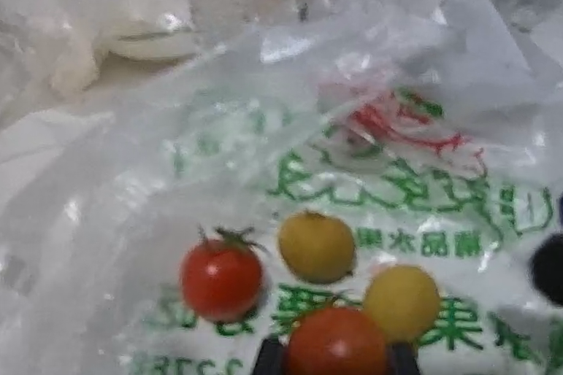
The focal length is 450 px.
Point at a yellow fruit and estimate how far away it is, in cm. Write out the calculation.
Location: (317, 245)
Opposite edges: (277, 248), (355, 248)
Apparent size = 355 - 277 = 78 px
Actual size ~ 2.7 cm
Distance = focal length * actual size / apparent size = 450 * 2.7 / 78 = 15.6 cm
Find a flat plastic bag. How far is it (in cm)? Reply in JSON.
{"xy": [410, 225], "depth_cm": 17.4}
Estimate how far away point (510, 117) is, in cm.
19.2
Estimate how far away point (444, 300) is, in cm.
15.4
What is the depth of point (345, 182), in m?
0.179
